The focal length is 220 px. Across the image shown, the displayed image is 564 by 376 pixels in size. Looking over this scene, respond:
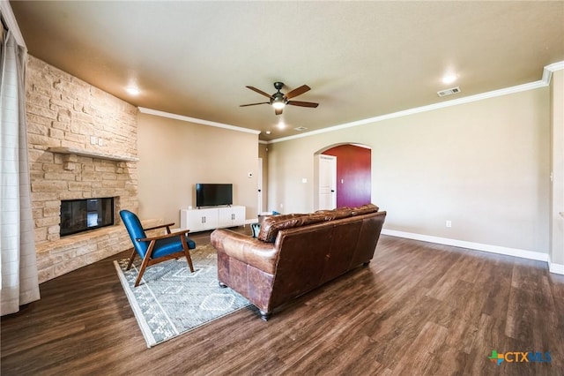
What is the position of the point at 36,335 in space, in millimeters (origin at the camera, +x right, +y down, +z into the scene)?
(-1963, 1181, 1776)

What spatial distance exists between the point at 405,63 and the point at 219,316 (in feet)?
12.0

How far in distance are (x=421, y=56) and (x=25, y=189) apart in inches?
180

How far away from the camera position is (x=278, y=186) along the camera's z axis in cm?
794

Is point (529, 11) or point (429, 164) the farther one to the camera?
point (429, 164)

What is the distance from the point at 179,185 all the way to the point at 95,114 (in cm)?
205

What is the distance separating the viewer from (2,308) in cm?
200

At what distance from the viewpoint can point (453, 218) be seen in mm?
4305

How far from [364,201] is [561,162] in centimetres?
531

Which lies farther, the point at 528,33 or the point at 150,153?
the point at 150,153

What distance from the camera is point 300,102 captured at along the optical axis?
350cm

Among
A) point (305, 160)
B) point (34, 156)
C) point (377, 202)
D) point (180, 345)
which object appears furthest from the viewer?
point (305, 160)

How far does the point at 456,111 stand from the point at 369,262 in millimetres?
3361

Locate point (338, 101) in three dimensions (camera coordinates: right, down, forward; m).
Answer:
(1.10, -1.66, 4.29)

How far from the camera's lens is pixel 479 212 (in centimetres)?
402

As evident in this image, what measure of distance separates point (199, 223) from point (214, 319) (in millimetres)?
3453

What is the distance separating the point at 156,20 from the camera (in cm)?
216

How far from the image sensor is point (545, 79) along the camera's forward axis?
3.31m

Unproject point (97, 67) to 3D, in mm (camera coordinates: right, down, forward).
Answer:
(-2531, -1649, 3045)

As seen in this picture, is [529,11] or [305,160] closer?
[529,11]

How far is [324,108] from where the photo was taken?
4652mm

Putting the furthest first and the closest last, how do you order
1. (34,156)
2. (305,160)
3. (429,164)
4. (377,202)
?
1. (305,160)
2. (377,202)
3. (429,164)
4. (34,156)

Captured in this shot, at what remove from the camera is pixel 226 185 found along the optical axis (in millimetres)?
5805
